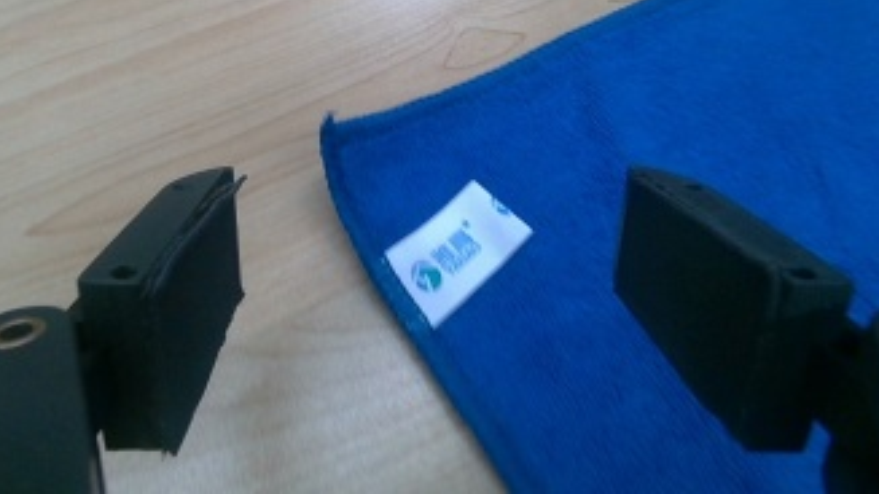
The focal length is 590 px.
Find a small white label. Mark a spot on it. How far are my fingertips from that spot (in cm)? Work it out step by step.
Where the fingertips would meet: pixel (416, 210), depth ≈ 11.4 cm
Small white label: pixel (458, 248), depth ≈ 14.9 cm
Forward = object depth - fingertip depth = 14.9 - 11.4 = 3.5 cm
Right of the fingertips ≈ 1.4 cm
Down from the fingertips ≈ 1.2 cm
Total distance = sqrt(forward^2 + right^2 + down^2) = sqrt(3.5^2 + 1.4^2 + 1.2^2) = 4.0 cm
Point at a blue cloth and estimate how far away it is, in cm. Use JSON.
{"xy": [751, 84], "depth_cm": 18.0}
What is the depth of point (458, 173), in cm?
16.1
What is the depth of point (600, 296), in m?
0.142
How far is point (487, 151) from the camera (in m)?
0.165
